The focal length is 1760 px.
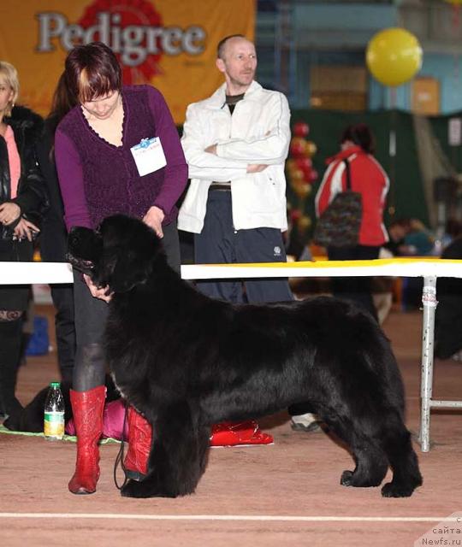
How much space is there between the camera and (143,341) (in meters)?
7.00

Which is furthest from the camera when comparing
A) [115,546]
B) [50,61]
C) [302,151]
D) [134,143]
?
[302,151]

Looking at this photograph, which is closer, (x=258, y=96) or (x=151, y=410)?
(x=151, y=410)

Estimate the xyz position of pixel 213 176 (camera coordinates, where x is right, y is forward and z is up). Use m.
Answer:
(-0.10, 9.56, 0.53)

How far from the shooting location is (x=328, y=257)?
1542 cm

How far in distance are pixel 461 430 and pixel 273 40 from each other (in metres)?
33.8

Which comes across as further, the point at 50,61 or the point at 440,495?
the point at 50,61

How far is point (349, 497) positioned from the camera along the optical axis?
7.32 metres

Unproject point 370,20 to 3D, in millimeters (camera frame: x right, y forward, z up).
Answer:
(3559, 44837, 6453)

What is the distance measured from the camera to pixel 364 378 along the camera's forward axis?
728 centimetres

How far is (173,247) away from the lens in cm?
759

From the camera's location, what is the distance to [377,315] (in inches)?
654

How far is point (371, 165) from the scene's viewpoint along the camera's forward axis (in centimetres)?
1517

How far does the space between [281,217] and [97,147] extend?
2558 millimetres

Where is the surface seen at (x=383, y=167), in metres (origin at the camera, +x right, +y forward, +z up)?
(2.81, 32.38, 1.96)

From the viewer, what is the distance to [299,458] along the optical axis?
8.69m

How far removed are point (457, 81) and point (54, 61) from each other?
2663 cm

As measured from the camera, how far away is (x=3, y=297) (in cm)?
975

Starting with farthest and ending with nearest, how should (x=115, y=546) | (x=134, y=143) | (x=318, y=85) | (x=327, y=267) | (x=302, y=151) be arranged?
(x=318, y=85) > (x=302, y=151) > (x=327, y=267) > (x=134, y=143) > (x=115, y=546)

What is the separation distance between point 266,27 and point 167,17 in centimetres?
1957

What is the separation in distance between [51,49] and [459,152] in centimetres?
1236

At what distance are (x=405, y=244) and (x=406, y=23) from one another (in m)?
21.4

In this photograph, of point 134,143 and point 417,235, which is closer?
point 134,143
